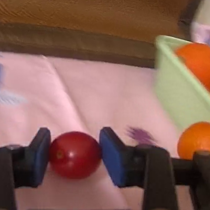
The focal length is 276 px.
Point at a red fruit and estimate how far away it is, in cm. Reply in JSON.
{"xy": [74, 160], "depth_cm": 13.1}
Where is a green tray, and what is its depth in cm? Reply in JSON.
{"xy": [187, 89], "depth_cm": 23.5}
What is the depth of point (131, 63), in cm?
32.7
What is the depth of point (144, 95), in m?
0.274
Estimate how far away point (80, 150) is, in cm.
13.2
